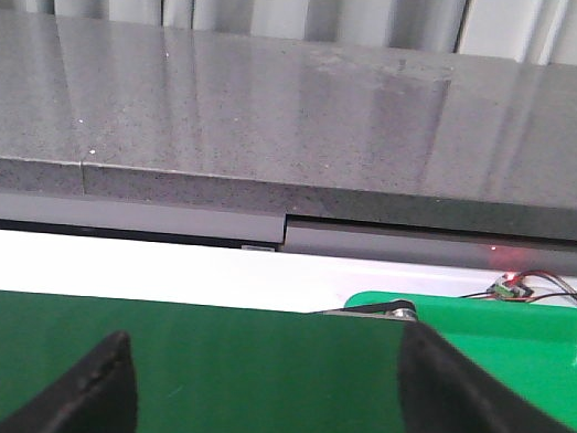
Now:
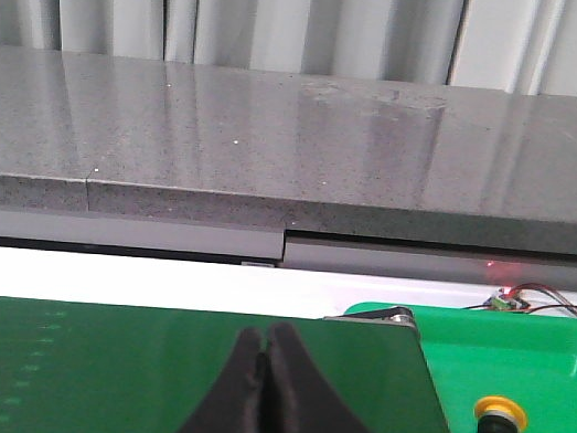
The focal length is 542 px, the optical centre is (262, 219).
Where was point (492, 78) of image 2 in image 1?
[502, 45]
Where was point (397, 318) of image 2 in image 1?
[399, 312]
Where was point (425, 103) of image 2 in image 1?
[432, 74]
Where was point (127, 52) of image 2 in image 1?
[123, 16]
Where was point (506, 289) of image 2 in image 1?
[510, 275]
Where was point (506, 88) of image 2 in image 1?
[516, 57]
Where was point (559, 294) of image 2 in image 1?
[564, 281]
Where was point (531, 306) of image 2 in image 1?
[534, 294]
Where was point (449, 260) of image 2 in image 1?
[453, 244]
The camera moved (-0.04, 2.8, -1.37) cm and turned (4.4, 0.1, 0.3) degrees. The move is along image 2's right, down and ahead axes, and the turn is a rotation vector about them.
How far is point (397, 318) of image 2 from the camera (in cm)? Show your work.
In image 1: (399, 312)
Lens distortion: small
Corrected for the turn = (399, 312) rotated by (-4.4, -0.1, -0.3) degrees = (401, 355)
Disparity in y = 355 - 318 = 37 px
Pixels from centre = 355 - 219 = 136 px
Depth = (focal length * move down - pixels from centre * move ahead) / disparity = (542 * 2.8 - 136 * (-1.37)) / 37 = (1517.6 - (-186.32)) / 37 = 1703.92 / 37 = 46.1 cm
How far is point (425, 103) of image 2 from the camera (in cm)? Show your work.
In image 1: (432, 74)
Lens distortion: small
Corrected for the turn = (432, 74) rotated by (-4.4, -0.1, -0.3) degrees = (427, 117)
Disparity in y = 117 - 103 = 14 px
Pixels from centre = 117 - 219 = -102 px
Depth = (focal length * move down - pixels from centre * move ahead) / disparity = (542 * 2.8 - (-102) * (-1.37)) / 14 = (1517.6 - 139.74) / 14 = 1377.86 / 14 = 98.4 cm
